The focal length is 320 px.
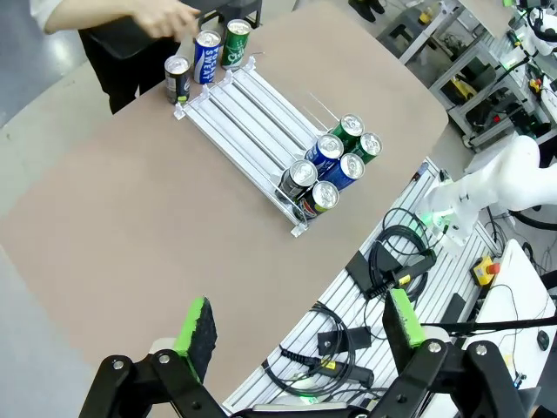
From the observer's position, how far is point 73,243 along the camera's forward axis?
0.529m

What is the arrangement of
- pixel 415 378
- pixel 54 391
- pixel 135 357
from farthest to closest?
pixel 54 391 > pixel 135 357 > pixel 415 378

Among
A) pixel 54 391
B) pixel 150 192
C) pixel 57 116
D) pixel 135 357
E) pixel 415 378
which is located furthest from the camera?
pixel 57 116

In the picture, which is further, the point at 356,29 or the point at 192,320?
the point at 356,29

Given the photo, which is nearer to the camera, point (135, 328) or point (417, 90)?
point (135, 328)

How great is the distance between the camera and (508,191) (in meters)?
0.637

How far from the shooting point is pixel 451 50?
248.1cm

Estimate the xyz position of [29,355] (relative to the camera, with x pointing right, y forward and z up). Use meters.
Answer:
(-1.211, 1.072, -0.699)

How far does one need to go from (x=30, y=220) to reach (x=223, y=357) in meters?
0.483

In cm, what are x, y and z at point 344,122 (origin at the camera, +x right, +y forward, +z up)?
(13.0, 59.5, 17.6)

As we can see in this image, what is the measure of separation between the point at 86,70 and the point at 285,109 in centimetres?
155.2

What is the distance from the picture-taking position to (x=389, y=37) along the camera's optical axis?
7.226ft

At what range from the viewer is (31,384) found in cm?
103.1

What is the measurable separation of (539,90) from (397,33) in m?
1.205

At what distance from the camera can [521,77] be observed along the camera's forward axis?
1565mm

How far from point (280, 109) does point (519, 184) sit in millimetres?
618

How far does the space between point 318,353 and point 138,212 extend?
544 millimetres

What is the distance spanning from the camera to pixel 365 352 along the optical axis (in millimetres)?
775

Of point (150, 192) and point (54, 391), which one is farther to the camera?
point (54, 391)

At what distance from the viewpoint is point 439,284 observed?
90.1 centimetres

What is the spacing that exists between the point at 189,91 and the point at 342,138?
346 millimetres

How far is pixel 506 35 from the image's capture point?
1763 millimetres

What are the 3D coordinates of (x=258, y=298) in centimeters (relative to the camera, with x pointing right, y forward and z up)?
(-3.9, 60.4, -16.9)
